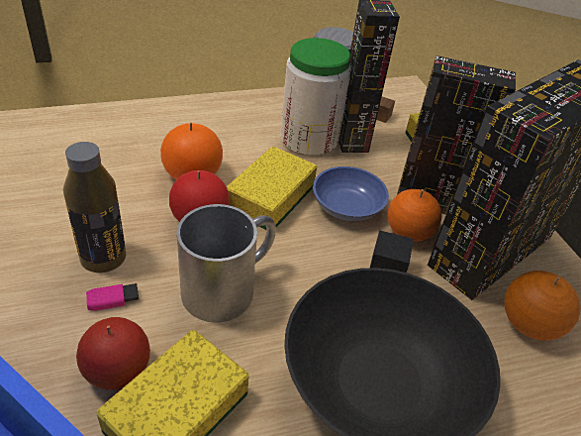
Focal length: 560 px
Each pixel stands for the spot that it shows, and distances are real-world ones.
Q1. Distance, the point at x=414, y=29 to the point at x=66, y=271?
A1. They're about 97 inches apart.

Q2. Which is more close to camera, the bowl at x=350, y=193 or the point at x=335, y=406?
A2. Closer: the point at x=335, y=406

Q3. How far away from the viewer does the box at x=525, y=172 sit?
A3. Maybe 20 inches.

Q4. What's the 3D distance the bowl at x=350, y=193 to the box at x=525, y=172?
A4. Close to 10 inches.

